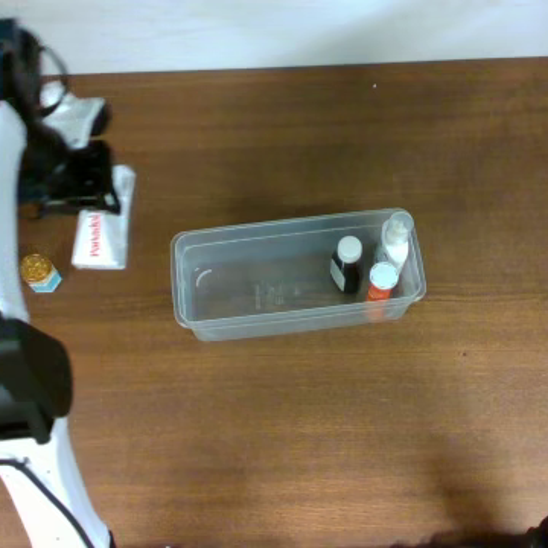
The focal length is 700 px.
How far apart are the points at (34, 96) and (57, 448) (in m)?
0.305
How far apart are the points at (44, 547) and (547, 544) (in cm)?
48.9
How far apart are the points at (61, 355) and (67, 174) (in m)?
0.208
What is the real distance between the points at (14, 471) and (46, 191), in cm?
27.7
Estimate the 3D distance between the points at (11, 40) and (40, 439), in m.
0.358
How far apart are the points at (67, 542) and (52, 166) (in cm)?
35.2
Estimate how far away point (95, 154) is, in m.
0.716
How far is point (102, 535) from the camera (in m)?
0.689
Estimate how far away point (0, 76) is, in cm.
54.9
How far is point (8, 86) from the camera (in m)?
0.560
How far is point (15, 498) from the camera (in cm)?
59.8
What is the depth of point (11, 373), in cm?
50.2
